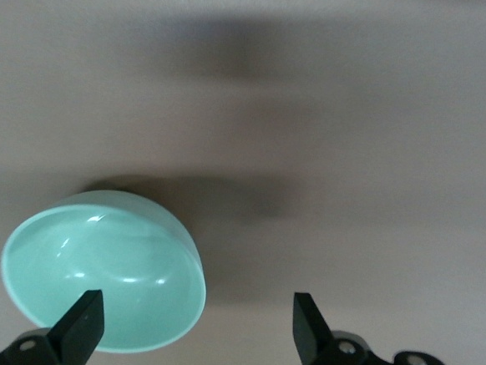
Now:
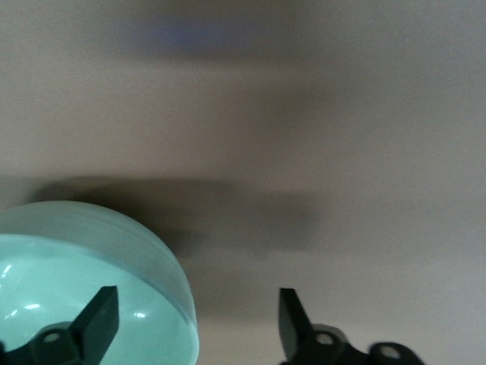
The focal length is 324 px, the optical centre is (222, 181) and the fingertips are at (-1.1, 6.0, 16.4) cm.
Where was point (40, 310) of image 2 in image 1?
[85, 276]
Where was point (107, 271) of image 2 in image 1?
[134, 249]
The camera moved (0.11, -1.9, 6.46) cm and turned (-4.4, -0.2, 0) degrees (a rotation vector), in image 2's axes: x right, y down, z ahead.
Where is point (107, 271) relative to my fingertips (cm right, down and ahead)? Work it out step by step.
Same point in image 1: (134, 249)
Lens distortion: small
Without the rotation = (134, 249) rotated by (4.4, 0.2, 0) degrees = (136, 223)
Parallax in y = 223 − 271 = -48 px
Pixels from centre = 223 − 181 = 42 px
Depth = (focal length × move down − pixels from centre × move ahead) ÷ parallax = (324 × (-1.9) − 42 × 6.46) ÷ (-48) = (-615.6 − 271.32) ÷ (-48) = -886.92 ÷ (-48) = 18.5 cm
Right of the camera = (x − centre x) × depth ÷ focal length = (107 − 222) × 18.5 ÷ 324 = -6.6 cm
Down from the camera = (y − centre y) × depth ÷ focal length = (271 − 181) × 18.5 ÷ 324 = 5.1 cm
Offset = (right, down, depth) − fingertips = (-6.6, 5.1, 18.5) − (-1.1, 6.0, 16.4) = (-5.5, -0.9, 2.1) cm
Is that point where the fingertips would close? no
